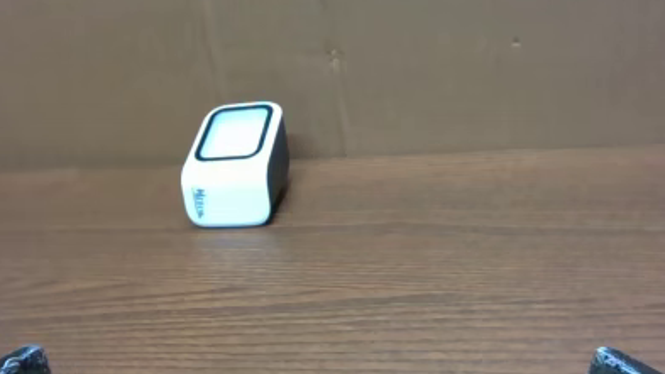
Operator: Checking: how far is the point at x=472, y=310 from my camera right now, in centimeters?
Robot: around 38.9 centimeters
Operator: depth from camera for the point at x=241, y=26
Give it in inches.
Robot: around 25.1 inches
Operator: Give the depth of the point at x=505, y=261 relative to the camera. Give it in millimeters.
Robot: around 435 millimeters
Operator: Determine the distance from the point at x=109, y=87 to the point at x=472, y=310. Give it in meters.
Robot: around 0.565 meters
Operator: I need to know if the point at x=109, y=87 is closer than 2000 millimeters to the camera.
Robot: yes
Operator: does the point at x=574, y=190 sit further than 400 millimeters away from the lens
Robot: yes
